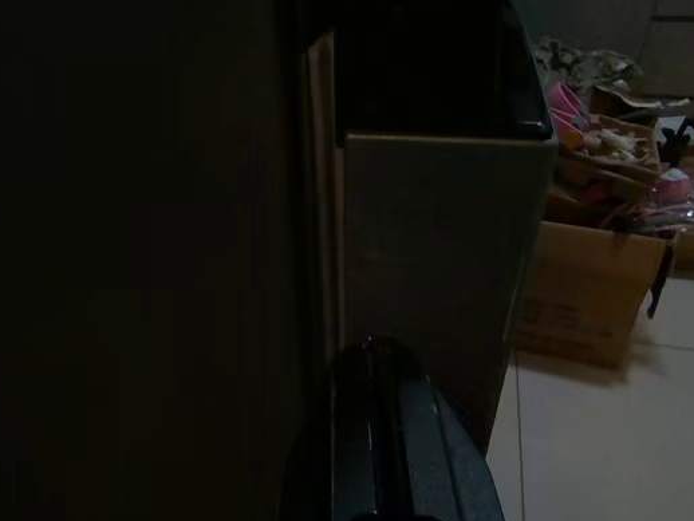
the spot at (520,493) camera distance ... 38.4 inches
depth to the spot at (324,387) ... 3.5 inches
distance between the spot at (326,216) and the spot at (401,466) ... 2.1 inches
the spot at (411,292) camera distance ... 4.2 inches
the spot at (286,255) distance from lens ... 4.6 inches
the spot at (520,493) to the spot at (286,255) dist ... 39.6 inches
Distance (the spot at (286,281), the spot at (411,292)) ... 1.1 inches
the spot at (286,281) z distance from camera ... 4.7 inches
